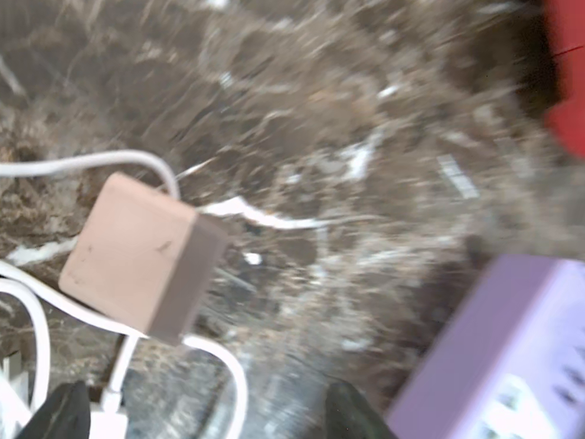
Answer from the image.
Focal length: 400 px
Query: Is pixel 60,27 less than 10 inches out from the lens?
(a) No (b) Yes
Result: (b) Yes
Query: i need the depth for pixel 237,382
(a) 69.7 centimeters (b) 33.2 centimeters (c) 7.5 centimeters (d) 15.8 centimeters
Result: (d) 15.8 centimeters
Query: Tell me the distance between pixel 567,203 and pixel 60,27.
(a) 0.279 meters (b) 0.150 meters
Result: (a) 0.279 meters
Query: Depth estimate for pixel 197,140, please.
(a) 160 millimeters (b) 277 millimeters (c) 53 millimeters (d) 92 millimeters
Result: (a) 160 millimeters
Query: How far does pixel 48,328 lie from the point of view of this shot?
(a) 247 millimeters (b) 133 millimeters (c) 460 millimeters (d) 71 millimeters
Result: (b) 133 millimeters
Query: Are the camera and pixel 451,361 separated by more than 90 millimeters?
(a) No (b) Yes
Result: (b) Yes
